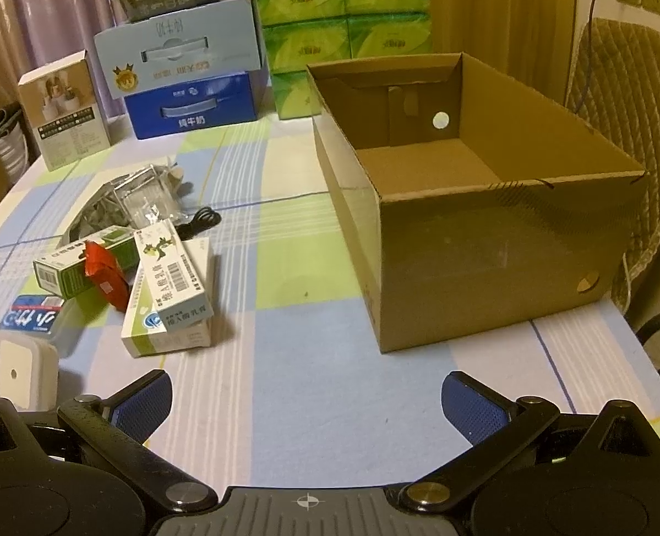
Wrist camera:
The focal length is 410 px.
| the white product box at (64, 115) range from camera | 22.7 in |
| distance camera to the point at (327, 202) | 18.2 in |
| depth at the white square night light at (25, 379) | 9.5 in |
| depth reading for the point at (269, 145) | 22.9 in |
| farther from viewpoint the open cardboard box at (485, 203) vs the red packet at (105, 275) | the red packet |
| the point at (168, 1) to the point at (52, 392) straight line | 23.0 in |
| the point at (317, 365) camera distance | 11.6 in |
